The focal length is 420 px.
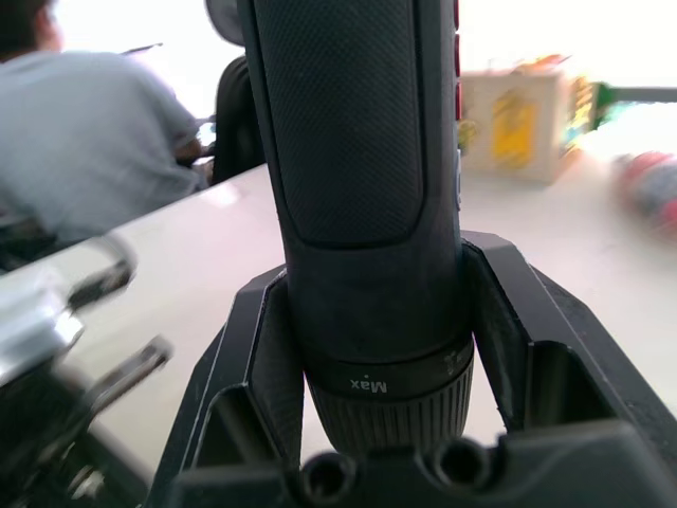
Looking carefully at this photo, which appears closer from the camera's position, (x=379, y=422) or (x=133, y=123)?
(x=379, y=422)

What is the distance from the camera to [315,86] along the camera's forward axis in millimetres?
62

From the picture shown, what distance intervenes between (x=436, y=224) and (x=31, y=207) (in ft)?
3.370

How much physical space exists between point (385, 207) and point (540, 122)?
1.601 ft

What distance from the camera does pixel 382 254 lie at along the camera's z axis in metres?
0.070

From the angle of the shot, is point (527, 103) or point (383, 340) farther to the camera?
point (527, 103)

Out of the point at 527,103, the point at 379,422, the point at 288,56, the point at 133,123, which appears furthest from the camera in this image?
the point at 133,123

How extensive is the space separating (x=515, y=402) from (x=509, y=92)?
0.498 m

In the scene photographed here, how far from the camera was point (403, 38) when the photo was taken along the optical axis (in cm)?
6.0

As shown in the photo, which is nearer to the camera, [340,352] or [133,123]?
[340,352]

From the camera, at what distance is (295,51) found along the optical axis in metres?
0.061

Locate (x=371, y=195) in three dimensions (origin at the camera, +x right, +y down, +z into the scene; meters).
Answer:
(0.005, -0.009, 0.066)

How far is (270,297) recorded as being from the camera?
0.080 metres

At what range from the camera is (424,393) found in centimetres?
8.1

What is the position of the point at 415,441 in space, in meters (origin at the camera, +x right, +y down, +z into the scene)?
(0.015, 0.039, 0.086)

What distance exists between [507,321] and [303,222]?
3.7 centimetres

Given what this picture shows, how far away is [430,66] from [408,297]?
0.124ft

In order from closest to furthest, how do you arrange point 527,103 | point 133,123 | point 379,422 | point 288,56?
point 288,56 → point 379,422 → point 527,103 → point 133,123

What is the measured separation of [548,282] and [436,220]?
0.069ft

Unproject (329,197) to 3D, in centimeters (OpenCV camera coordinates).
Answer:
(-0.2, -0.9, 6.7)

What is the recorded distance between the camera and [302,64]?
0.201ft

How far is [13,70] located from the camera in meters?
0.826

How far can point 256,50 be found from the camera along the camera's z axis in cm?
6.6
